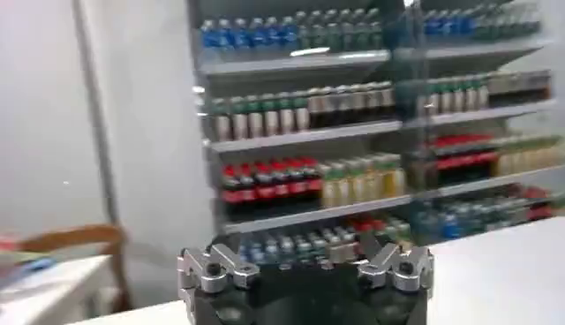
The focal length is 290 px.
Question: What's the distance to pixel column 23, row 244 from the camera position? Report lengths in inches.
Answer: 53.4 in

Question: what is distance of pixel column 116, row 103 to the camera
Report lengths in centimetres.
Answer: 168.8 cm

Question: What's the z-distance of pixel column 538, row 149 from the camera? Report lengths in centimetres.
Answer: 158.2 cm

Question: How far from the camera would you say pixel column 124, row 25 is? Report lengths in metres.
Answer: 1.675 m

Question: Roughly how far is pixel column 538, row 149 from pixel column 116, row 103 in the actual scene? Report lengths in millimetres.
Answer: 2389 mm

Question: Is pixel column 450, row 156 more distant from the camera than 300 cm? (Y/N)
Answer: N

